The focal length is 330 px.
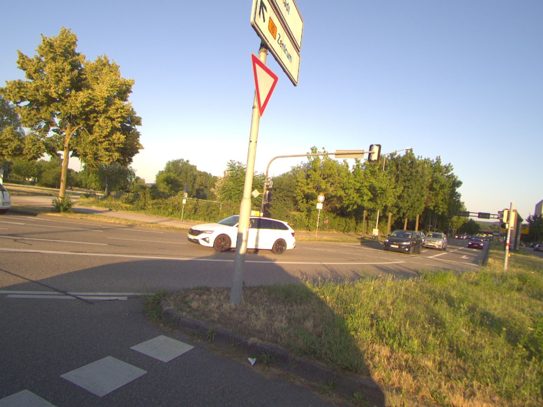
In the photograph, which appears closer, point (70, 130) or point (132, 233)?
point (132, 233)

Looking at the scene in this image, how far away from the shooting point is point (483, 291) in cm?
869

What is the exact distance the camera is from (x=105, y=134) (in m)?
18.2

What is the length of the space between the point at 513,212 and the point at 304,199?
62.9ft

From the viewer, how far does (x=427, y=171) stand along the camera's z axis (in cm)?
5097

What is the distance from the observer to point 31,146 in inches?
747

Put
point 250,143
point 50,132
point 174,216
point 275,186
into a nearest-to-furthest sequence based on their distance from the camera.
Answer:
1. point 250,143
2. point 50,132
3. point 174,216
4. point 275,186

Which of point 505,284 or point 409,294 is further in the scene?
point 505,284

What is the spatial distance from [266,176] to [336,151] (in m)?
13.7

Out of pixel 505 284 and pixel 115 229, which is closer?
pixel 505 284

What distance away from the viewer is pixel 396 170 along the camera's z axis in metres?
41.6

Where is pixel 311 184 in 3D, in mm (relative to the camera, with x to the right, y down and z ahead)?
(3819, -1762, 32800)

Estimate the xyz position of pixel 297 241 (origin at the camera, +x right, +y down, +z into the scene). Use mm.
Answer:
(1098, 1606, 14492)

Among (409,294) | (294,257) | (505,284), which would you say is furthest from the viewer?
(294,257)

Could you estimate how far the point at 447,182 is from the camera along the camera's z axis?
179 ft

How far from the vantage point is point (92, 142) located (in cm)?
1870

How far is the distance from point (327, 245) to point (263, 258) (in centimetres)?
1253

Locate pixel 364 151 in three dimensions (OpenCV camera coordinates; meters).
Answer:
(5.28, -2.80, 19.30)

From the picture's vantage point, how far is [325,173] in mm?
33338

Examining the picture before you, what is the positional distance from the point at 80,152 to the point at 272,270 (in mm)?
15521

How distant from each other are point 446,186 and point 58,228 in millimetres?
54130

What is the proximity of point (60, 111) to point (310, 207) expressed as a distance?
23.3m

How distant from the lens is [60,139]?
20416 mm
